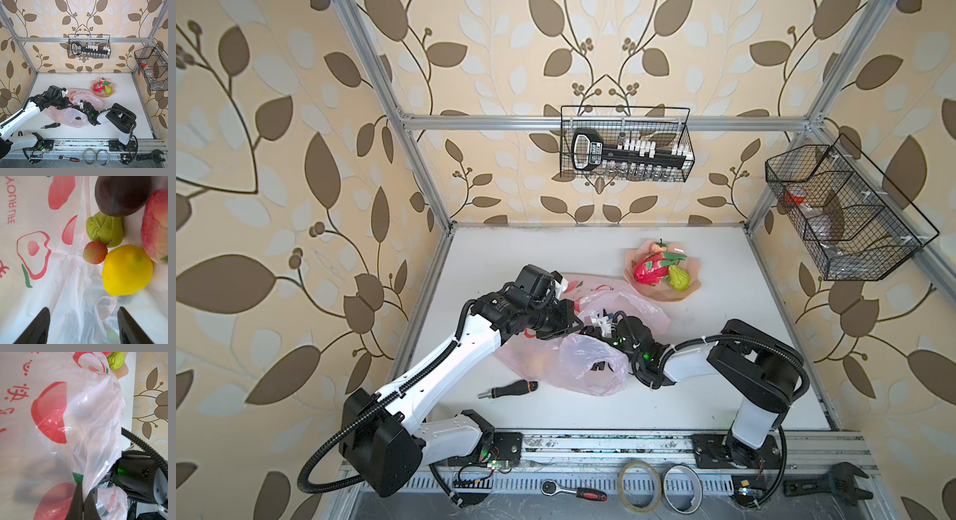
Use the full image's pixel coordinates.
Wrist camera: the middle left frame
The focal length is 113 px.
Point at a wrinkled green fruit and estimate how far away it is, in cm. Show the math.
Location: (104, 229)
Opposite edges: (86, 224), (124, 235)
Apparent size = sqrt((124 - 86)^2 + (235 - 224)^2) = 40 px
Actual size: about 6.8 cm
Distance = focal length * actual size / apparent size = 113 * 6.8 / 40 = 19.2 cm
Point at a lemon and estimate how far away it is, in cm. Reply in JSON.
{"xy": [127, 270], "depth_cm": 13.4}
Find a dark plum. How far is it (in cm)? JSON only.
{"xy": [122, 186], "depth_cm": 11.6}
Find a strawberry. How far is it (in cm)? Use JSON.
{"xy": [94, 252], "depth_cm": 17.6}
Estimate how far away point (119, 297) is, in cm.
19.0
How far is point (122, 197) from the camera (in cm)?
12.0
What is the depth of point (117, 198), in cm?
12.2
